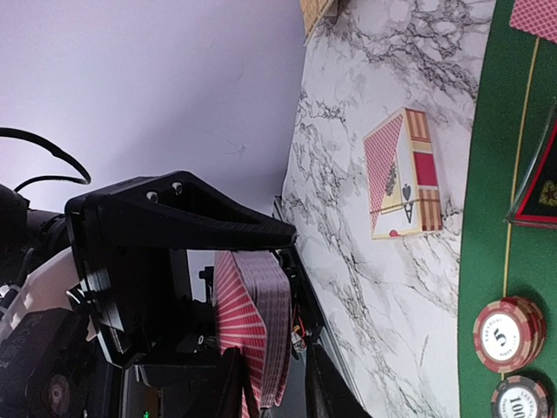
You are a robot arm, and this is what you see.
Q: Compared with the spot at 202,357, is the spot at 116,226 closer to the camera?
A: yes
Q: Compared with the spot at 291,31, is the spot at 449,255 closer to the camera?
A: yes
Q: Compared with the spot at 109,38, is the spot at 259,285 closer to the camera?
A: yes
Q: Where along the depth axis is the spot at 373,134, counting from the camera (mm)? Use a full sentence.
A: The depth of the spot at 373,134 is 236 mm.
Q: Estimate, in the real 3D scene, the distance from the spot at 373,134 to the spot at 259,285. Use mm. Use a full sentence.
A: The spot at 373,134 and the spot at 259,285 sit about 190 mm from each other.
